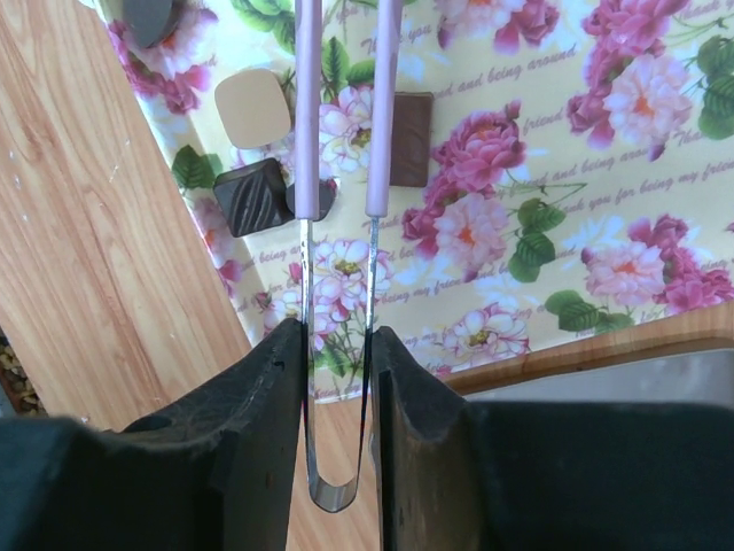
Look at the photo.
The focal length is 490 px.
Which is farther from the spot the photo was taken from, the spot at column 421, row 241 or the spot at column 302, row 124?
The spot at column 421, row 241, by depth.
The spot at column 707, row 279 or the spot at column 247, row 476, which one's closer?
The spot at column 247, row 476.
What is the true 3D distance from the spot at column 45, row 191 to the spot at column 247, row 476 (cm)?
It comes to 20 cm.
How far do you reckon the spot at column 302, row 124 is from the spot at column 421, row 241 (cm)?
The distance is about 9 cm.
The spot at column 65, row 210 closer than the spot at column 360, row 43? (yes/no)
No.
Please tell me the depth of the spot at column 45, row 191 as seen from the camera. I need it in cm.
I'd estimate 21 cm.
